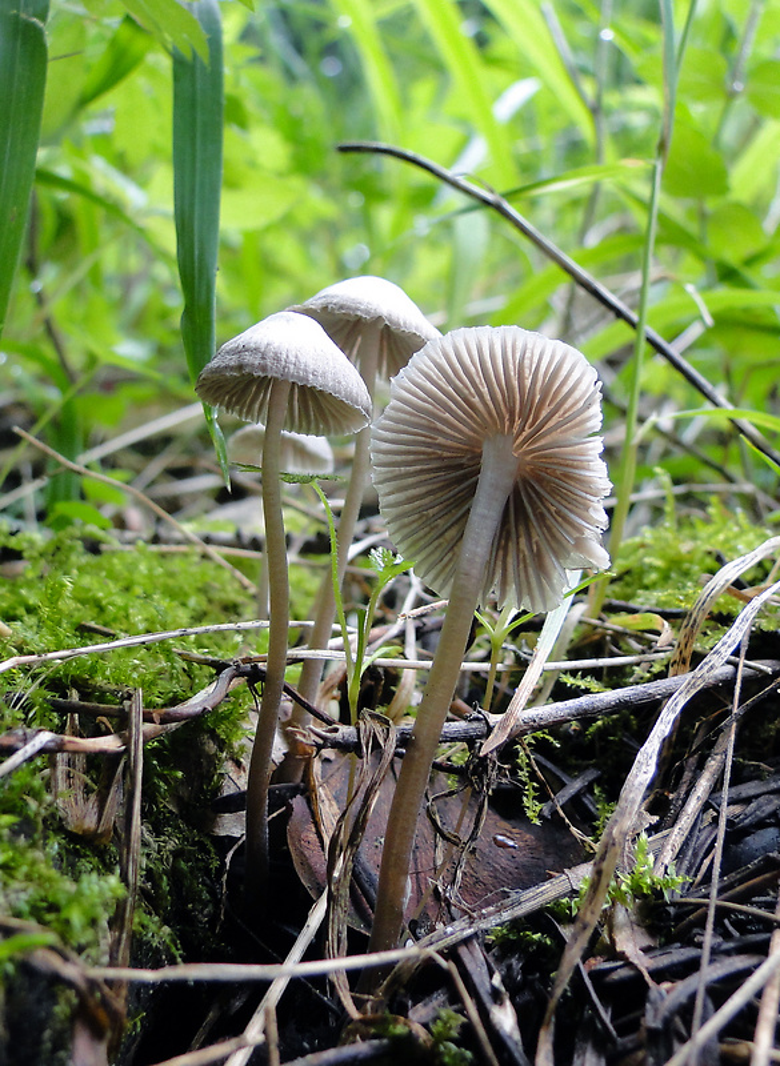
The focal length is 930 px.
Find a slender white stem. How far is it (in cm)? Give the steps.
Position in the image: (274, 649)
Edges: (254, 905), (282, 381)
Span in the image = √((282 − 254)² + (905 − 381)²) = 525 px
Actual span ≈ 6.7 cm
Distance from the camera = focal length × actual span ÷ span in the image = 930 × 6.7 ÷ 525 = 11.9 cm
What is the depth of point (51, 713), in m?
0.114
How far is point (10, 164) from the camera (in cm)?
13.1
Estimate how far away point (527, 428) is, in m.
0.123
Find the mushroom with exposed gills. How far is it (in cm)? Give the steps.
Position in the image: (482, 513)
Edges: (386, 945), (524, 332)
Span in the image = √((524 − 386)² + (945 − 332)²) = 628 px
Actual span ≈ 8.3 cm
Distance from the camera = focal length × actual span ÷ span in the image = 930 × 8.3 ÷ 628 = 12.3 cm
